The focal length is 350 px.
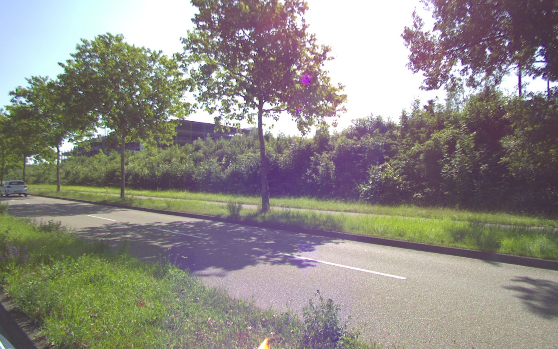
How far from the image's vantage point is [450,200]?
1994cm

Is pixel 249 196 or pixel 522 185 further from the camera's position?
pixel 249 196

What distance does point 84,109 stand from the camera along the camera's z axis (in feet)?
76.6

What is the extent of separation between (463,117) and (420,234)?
709 inches

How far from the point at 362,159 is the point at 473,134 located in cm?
808

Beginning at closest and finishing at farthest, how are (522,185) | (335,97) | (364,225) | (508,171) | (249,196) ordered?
(364,225) → (335,97) → (522,185) → (508,171) → (249,196)

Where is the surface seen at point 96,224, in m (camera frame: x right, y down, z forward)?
(-6.73, 1.79, 13.18)

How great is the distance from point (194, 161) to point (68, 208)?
24105 millimetres

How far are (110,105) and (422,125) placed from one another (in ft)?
75.4

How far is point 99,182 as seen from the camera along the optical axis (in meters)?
57.1

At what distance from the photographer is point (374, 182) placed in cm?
2474

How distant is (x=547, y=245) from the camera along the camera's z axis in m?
7.34

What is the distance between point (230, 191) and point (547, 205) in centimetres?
2365

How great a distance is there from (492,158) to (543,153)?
162 inches

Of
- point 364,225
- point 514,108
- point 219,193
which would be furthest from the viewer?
point 219,193

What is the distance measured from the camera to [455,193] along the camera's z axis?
2047cm

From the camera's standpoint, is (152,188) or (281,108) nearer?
(281,108)

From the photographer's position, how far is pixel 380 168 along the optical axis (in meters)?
25.6

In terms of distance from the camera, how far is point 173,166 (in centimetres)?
4185

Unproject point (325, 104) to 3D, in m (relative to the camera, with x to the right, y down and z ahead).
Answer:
(2.15, -3.10, 16.10)

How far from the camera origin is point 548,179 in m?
18.1

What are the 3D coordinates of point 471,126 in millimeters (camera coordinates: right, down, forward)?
(12997, -3150, 23708)

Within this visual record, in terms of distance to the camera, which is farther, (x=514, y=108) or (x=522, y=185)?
(x=514, y=108)
